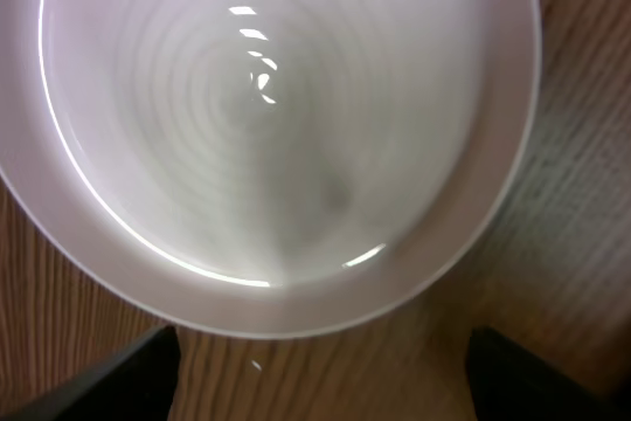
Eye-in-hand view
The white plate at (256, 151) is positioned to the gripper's left.
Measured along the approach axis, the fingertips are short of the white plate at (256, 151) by 7.2 cm.
